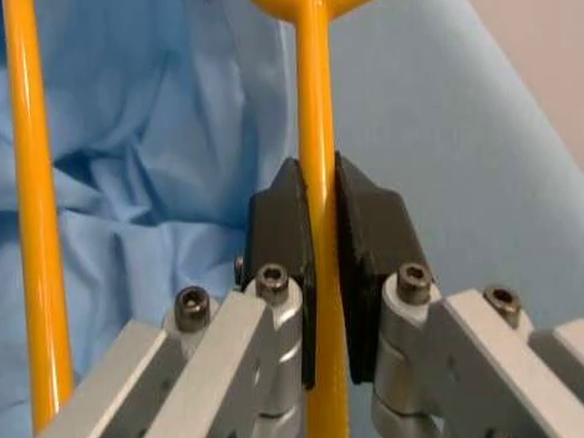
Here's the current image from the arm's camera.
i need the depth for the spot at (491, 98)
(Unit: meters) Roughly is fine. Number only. 0.43
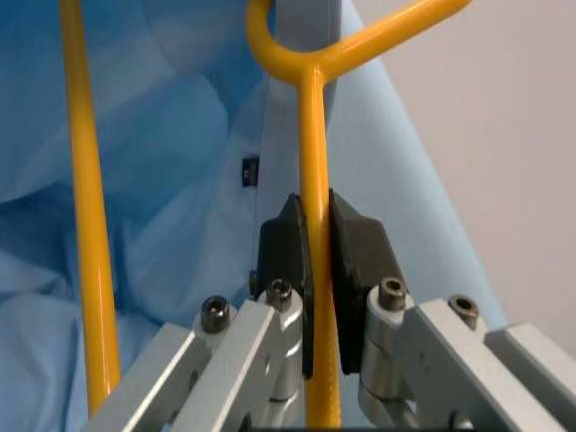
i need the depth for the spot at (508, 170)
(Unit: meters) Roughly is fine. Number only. 0.47
